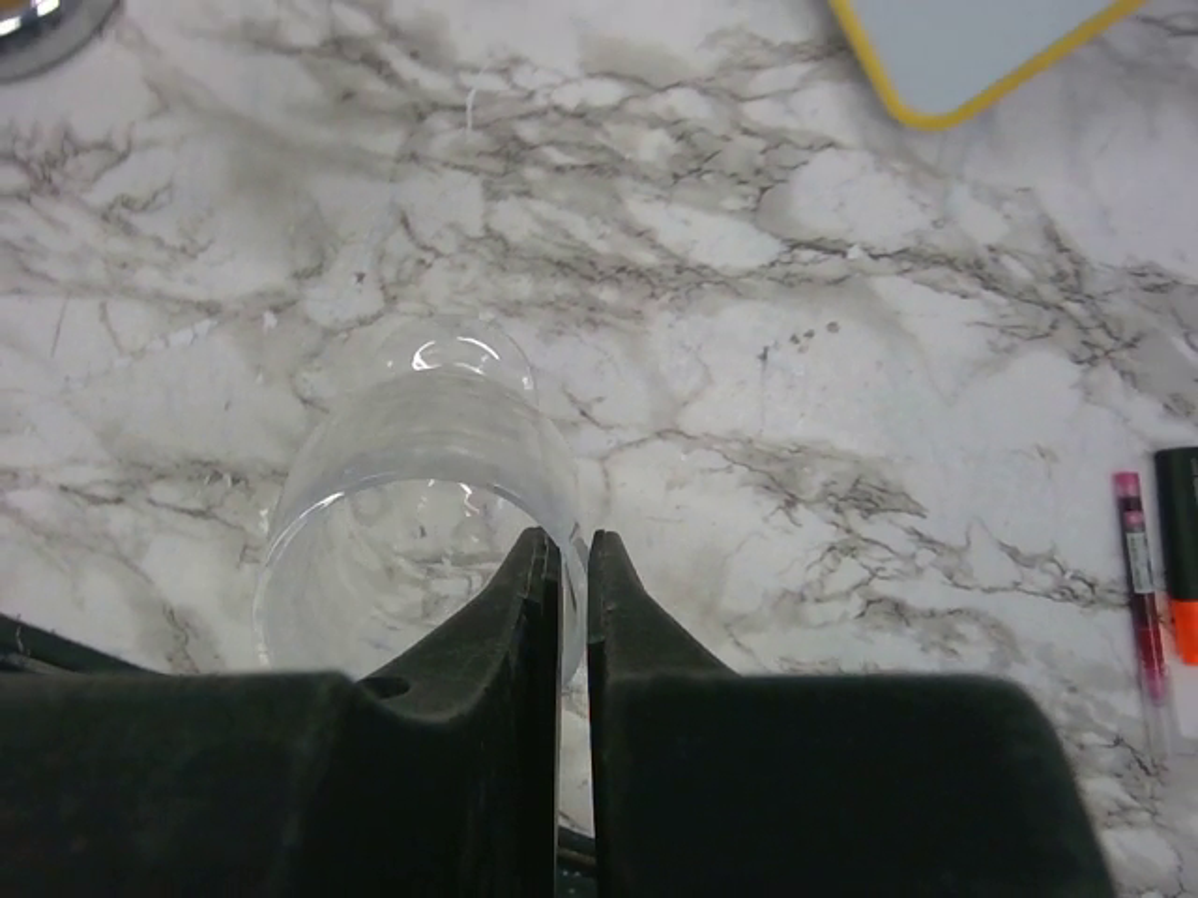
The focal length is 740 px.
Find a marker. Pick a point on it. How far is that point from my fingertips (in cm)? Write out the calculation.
Where the fingertips would meet: pixel (575, 551), depth ≈ 14.9 cm
Marker: pixel (1137, 556), depth ≈ 35.4 cm
Ahead = object depth - fingertip depth = 35.4 - 14.9 = 20.5 cm
Right of the fingertips ≈ 26.6 cm
Down from the fingertips ≈ 3.0 cm
Distance = sqrt(ahead^2 + right^2 + down^2) = sqrt(20.5^2 + 26.6^2 + 3.0^2) = 33.7 cm
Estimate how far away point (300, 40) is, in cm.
33.7
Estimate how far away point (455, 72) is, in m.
0.34
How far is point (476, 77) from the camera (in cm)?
34.0
